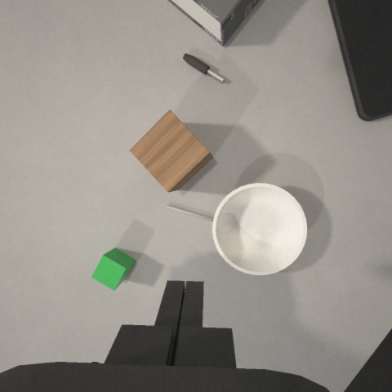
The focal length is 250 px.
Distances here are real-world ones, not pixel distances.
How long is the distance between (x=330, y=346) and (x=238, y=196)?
0.565 feet

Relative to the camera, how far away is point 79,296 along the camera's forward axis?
267 mm

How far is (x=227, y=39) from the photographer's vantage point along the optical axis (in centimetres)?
22.7

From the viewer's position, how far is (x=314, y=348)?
0.781ft

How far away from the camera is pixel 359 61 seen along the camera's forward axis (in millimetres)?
208

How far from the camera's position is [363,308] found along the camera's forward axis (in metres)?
0.229

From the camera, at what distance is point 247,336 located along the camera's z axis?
0.807 ft

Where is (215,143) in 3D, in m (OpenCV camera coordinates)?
(0.019, -0.051, 0.237)

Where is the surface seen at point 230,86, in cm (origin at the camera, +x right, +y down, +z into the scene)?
(3.3, -10.3, 23.2)

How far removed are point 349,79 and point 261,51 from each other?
0.082 m

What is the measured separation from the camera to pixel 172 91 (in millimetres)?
239

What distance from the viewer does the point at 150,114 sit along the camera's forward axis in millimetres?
244

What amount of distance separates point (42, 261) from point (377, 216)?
337 millimetres

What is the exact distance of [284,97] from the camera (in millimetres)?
226

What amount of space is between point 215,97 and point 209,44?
49 millimetres

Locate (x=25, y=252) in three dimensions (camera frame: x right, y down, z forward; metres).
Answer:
(-0.180, 0.060, 0.272)
